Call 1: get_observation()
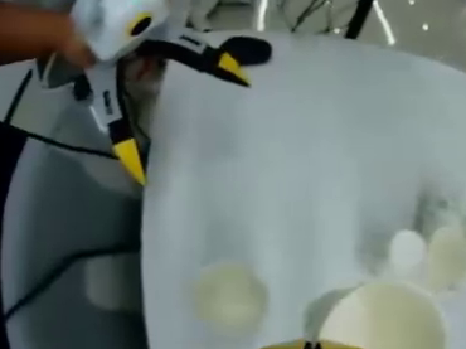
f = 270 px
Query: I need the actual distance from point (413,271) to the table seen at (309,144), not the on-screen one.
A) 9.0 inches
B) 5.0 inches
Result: A)
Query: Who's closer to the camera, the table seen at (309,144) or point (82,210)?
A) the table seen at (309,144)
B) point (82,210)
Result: B)
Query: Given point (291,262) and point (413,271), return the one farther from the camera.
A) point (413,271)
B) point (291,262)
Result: B)
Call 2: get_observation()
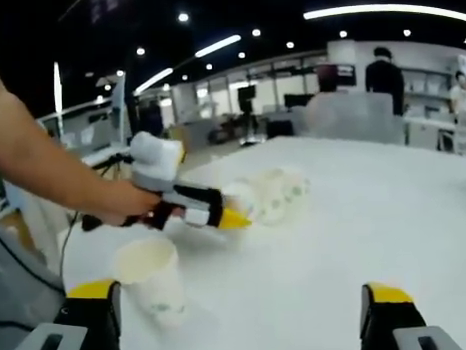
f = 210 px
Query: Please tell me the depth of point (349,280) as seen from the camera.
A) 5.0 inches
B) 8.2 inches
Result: B)
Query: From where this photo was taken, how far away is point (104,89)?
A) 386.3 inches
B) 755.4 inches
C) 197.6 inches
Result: C)
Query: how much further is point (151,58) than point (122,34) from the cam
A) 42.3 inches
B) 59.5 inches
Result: B)
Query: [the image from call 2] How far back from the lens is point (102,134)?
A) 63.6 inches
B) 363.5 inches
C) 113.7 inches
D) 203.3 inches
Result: D)
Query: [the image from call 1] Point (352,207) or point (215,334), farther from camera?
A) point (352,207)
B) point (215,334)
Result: A)
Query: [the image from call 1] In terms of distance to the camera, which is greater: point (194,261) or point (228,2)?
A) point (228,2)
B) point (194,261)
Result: A)
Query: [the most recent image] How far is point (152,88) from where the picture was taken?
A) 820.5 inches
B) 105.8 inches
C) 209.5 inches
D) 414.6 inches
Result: C)
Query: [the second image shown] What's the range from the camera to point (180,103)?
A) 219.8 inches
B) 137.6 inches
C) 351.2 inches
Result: A)
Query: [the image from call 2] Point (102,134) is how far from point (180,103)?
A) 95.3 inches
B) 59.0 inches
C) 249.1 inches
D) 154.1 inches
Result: A)
